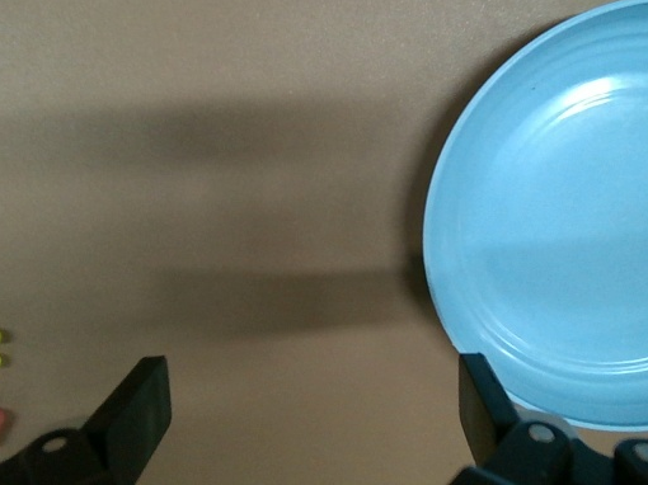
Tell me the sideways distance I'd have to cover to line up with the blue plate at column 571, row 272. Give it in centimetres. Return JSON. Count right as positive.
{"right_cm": 11.9}
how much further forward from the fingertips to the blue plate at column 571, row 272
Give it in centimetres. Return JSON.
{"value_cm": 7.2}
